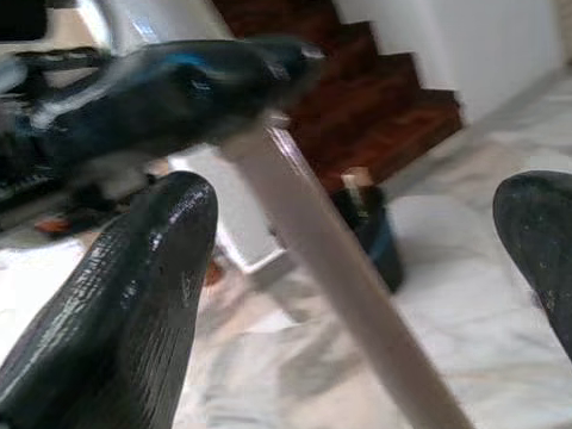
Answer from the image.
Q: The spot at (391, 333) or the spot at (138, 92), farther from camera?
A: The spot at (391, 333).
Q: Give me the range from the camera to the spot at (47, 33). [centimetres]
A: Around 17.2 cm.
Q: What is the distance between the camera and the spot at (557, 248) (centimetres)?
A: Around 8.0 cm.
